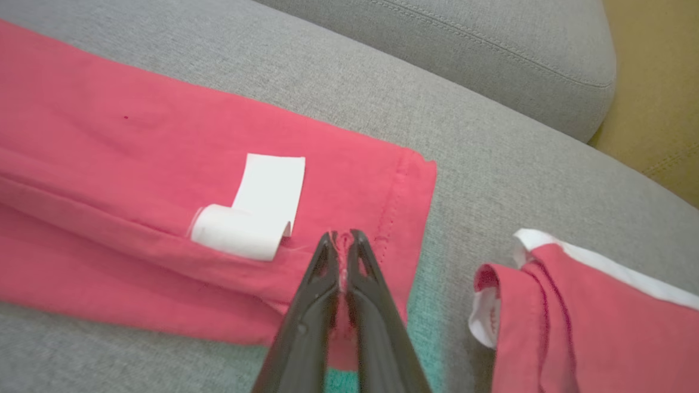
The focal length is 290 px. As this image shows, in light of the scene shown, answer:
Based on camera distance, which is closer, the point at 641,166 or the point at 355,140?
the point at 355,140

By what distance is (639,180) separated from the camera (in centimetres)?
24.7

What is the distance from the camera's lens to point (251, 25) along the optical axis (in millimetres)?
208

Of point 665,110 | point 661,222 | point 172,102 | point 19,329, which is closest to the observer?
point 19,329

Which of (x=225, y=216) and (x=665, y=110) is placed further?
(x=665, y=110)

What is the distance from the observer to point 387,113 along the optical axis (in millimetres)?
188

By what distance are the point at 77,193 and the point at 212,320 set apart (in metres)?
0.064

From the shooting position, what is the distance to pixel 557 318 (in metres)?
0.097

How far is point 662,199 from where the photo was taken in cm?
24.0

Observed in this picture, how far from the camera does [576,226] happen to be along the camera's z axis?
181 mm

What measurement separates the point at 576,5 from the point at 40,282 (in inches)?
22.34

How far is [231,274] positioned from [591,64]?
1.497 feet

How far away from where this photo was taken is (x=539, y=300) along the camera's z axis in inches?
4.01

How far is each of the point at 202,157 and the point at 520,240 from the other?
140 millimetres

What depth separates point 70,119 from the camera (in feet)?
0.387

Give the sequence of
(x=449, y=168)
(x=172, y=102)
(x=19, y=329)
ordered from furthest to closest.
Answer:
(x=449, y=168), (x=172, y=102), (x=19, y=329)

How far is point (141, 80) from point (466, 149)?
18.2cm

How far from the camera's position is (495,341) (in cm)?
10.8

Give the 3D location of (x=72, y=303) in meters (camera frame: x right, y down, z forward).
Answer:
(-0.095, 0.036, 0.092)

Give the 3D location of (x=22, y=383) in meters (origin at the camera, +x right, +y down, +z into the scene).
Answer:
(-0.106, 0.060, 0.082)

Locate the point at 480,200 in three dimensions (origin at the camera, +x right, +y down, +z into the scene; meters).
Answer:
(0.074, 0.003, 0.168)

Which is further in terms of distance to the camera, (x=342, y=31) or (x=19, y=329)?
(x=342, y=31)

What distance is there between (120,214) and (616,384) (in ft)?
0.568
